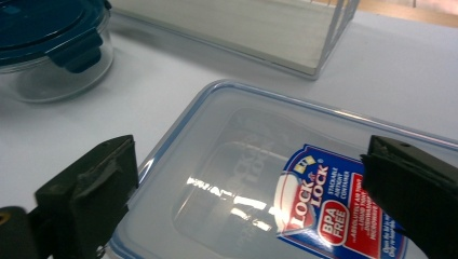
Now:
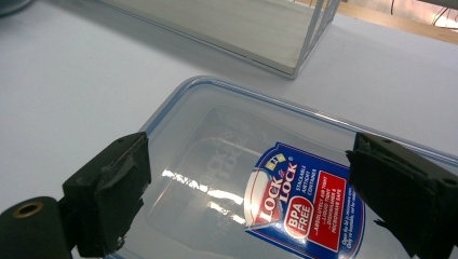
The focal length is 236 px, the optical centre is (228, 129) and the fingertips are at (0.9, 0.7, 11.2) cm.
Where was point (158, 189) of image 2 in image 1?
[182, 195]
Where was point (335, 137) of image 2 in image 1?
[364, 137]
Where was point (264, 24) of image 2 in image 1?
[281, 26]
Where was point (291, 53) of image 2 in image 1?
[311, 53]
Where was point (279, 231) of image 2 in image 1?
[313, 237]
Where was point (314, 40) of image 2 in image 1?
[335, 39]
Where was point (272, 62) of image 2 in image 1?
[292, 63]
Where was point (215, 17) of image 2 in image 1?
[232, 22]
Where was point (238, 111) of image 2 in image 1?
[261, 114]
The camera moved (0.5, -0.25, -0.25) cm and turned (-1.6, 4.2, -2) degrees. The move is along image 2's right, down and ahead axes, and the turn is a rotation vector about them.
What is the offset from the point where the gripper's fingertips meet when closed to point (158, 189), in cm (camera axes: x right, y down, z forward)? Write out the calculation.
Match in image 1: (182, 195)
Lens distortion: small
Corrected for the turn = (182, 195) rotated by (1.6, -4.2, 2) degrees = (162, 187)
Parallax in x = 162 - 158 = 4 px, too small to triangulate
Depth by eye ≈ 18.6 cm
Right of the camera = (x - centre x) × depth / focal length = (158 - 228) × 18.6 / 236 = -5.5 cm
Down from the camera = (y - centre y) × depth / focal length = (189 - 129) × 18.6 / 236 = 4.7 cm
Offset = (right, down, depth) - fingertips = (-5.5, 4.7, 18.6) - (0.9, 0.7, 11.2) = (-6.4, 4.0, 7.4) cm
Between the fingers? no
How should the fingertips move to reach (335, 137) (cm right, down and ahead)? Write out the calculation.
Match in image 1: (364, 137)
Lens distortion: small
Corrected for the turn = (364, 137) rotated by (1.6, -4.2, 2) degrees = (342, 134)
Parallax in x = 342 - 335 = 7 px, too small to triangulate
Depth by eye ≈ 22.4 cm
Right of the camera = (x - centre x) × depth / focal length = (335 - 228) × 22.4 / 236 = 10.2 cm
Down from the camera = (y - centre y) × depth / focal length = (137 - 129) × 22.4 / 236 = 0.8 cm
Offset = (right, down, depth) - fingertips = (10.2, 0.8, 22.4) - (0.9, 0.7, 11.2) = (9.3, 0.1, 11.2) cm
Between the fingers? no
